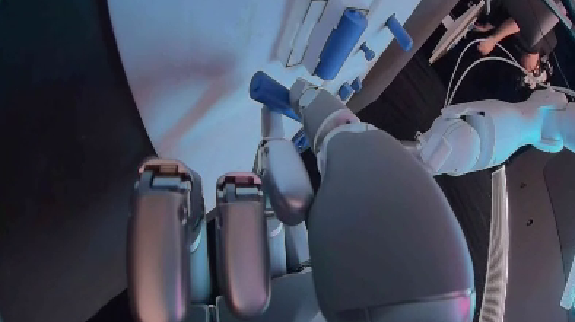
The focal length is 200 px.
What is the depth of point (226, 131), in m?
0.183
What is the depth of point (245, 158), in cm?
25.9
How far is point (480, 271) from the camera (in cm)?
140.2
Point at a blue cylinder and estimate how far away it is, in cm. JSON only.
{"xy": [353, 22], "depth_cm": 14.1}
